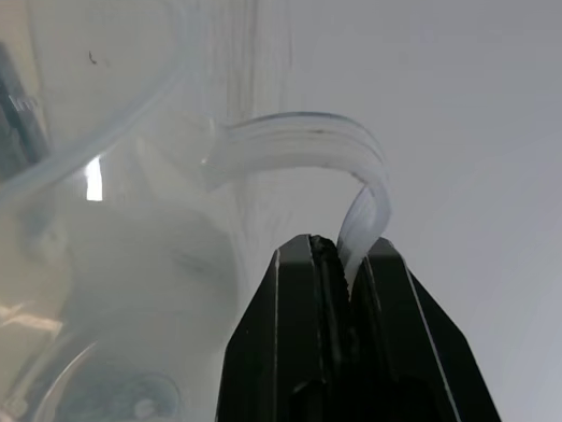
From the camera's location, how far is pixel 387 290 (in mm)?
67

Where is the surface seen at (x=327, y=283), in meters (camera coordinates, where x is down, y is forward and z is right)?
(0.013, 0.073, 0.008)

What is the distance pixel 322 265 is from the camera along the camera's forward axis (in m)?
0.075

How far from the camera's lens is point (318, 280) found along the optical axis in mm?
71

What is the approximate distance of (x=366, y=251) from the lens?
7.5 centimetres

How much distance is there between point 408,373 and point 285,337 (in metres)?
0.018

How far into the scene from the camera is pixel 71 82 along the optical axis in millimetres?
150

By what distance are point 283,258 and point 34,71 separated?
13.2 centimetres

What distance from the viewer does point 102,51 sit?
5.89 inches

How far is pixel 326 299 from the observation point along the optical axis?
71 mm

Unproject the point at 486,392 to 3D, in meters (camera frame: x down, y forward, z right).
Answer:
(0.027, 0.061, 0.030)

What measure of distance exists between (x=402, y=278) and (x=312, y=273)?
0.015 m

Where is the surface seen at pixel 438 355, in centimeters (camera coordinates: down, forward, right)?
(2.1, 6.1, 2.3)

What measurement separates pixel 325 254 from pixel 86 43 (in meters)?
0.126

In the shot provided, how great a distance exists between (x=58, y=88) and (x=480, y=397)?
15.7 cm

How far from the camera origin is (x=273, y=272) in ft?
0.232

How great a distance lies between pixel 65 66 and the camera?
0.150 metres
